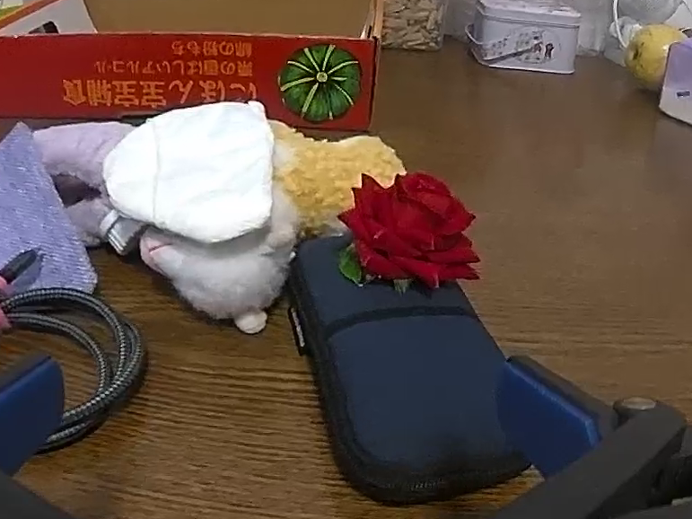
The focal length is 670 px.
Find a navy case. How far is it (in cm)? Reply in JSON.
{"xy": [407, 368], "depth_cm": 22.3}
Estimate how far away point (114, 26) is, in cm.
69.4
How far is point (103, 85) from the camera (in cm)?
48.7
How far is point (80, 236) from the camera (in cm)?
33.0
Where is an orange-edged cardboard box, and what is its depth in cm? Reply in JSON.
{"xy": [89, 51], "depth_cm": 47.4}
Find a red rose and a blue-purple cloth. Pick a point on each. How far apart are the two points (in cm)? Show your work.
Red rose: pixel (407, 226), depth ≈ 25.5 cm
Blue-purple cloth: pixel (4, 209), depth ≈ 32.3 cm
Offset across the image ≈ 19.1 cm
Depth offset = 32.3 - 25.5 = 6.8 cm
Distance = √(offset across the image² + depth offset²) = √(19.1² + 6.8²) = 20.3 cm
